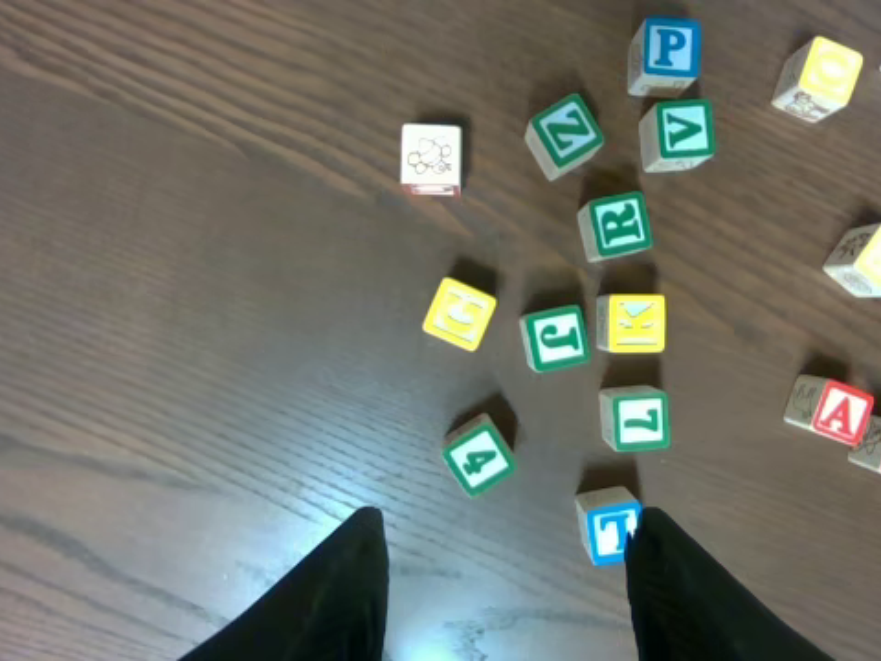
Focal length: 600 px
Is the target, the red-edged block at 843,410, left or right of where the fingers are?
right
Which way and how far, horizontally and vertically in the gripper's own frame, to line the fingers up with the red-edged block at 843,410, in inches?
7.3 to the right / 4.3 down
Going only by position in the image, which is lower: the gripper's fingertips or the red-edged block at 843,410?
the gripper's fingertips
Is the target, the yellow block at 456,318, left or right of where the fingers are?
left
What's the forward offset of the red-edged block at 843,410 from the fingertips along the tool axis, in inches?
7.9
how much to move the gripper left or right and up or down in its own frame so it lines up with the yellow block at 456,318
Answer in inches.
0.9 to the left / 2.3 down
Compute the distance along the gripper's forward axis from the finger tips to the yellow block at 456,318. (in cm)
20.9
